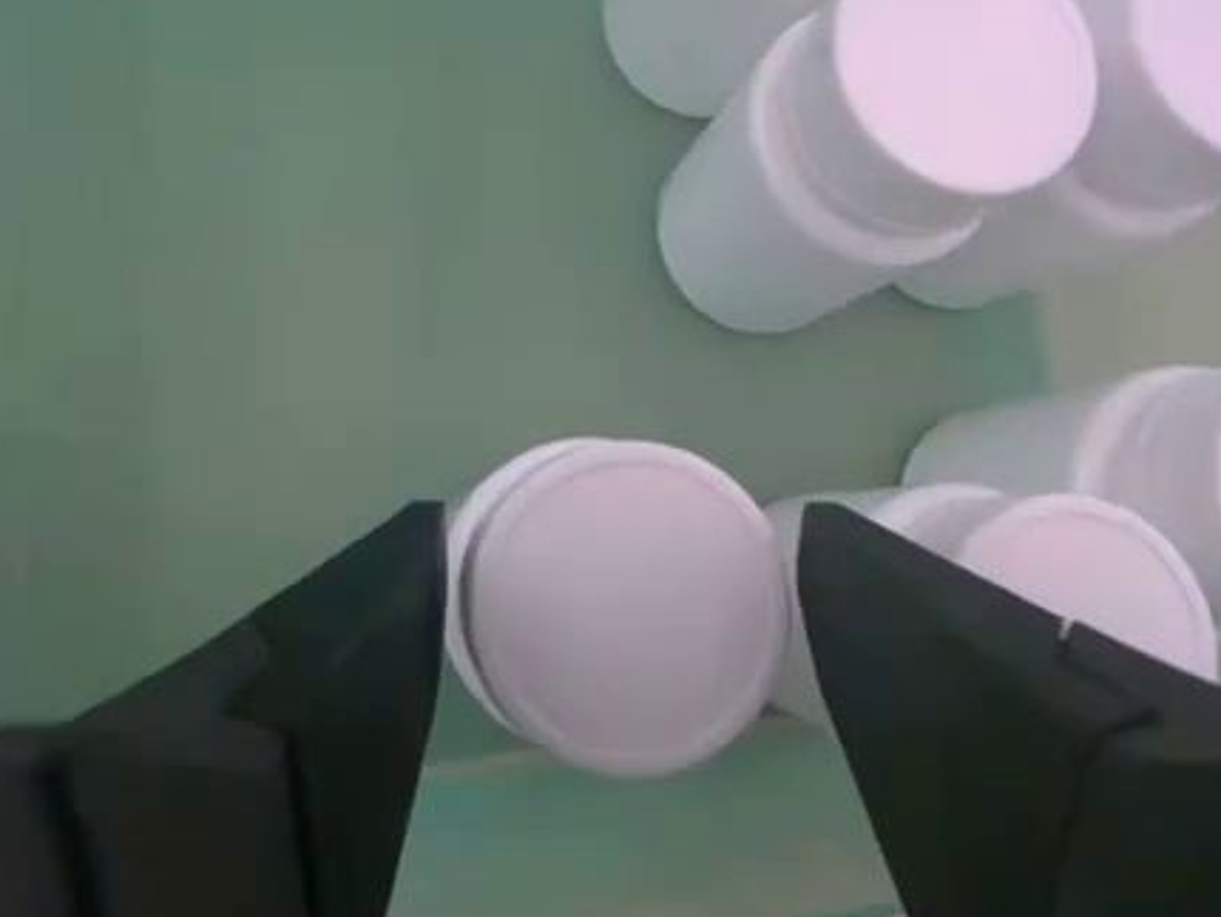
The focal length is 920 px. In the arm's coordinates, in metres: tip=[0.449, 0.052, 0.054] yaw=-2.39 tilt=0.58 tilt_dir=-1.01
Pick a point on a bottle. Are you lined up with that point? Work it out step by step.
Bottle: at (620, 608)
Spot straight below the gripper: (617, 579)
Gap right in the image ≈ -0.002 m
Gap up in the image ≈ -0.004 m
Image right, in the arm's axes = (cos(yaw), sin(yaw)) = (cos(-2.39), sin(-2.39)) = (-0.731, -0.683)
Image up, in the arm's axes = (-sin(yaw), cos(yaw)) = (0.683, -0.731)
Move = gap right * image right + gap up * image up = -0.002 * (-0.731, -0.683) + (-0.004) * (0.683, -0.731) = (-0.001, 0.004) m
Goal = tip + move = (0.449, 0.052) + (-0.001, 0.004) = (0.448, 0.056) m
Length of the move = sqrt((-0.001)^2 + 0.004^2) = 0.004 m
Lined up (within 0.02 m)? 0.004 < 0.02, so yes
